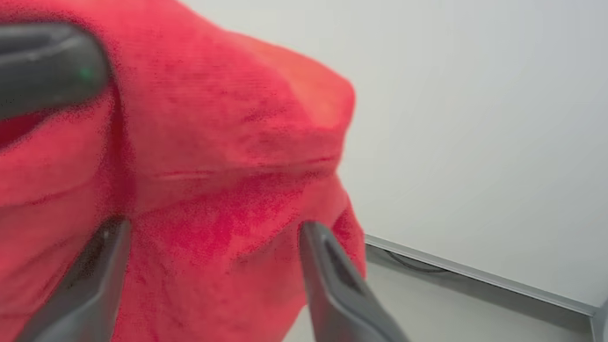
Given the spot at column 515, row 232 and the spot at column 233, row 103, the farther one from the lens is the spot at column 515, row 232.
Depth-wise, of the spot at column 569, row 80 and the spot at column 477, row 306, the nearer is the spot at column 569, row 80.
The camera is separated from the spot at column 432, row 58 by 57.3cm.
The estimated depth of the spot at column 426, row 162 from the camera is 64.7cm.
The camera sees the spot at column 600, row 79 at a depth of 52.8cm.
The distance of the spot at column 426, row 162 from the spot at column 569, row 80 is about 18.4cm.
